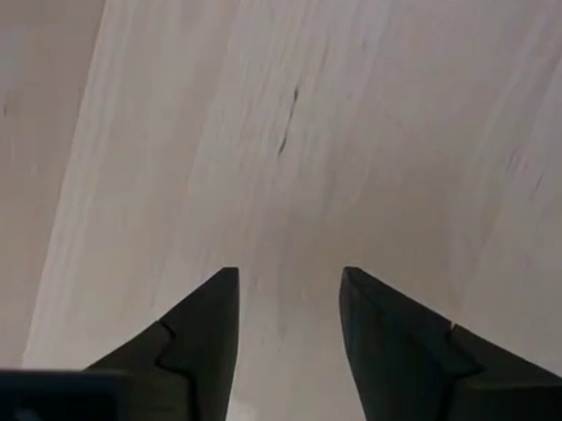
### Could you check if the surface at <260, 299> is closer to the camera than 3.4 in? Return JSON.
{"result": false}

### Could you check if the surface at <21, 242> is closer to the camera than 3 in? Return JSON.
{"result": false}

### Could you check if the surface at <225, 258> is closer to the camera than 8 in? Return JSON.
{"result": true}

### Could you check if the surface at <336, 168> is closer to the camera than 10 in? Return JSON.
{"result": true}

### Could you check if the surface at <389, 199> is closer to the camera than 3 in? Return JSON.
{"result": false}

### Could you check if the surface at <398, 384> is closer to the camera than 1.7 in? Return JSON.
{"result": false}

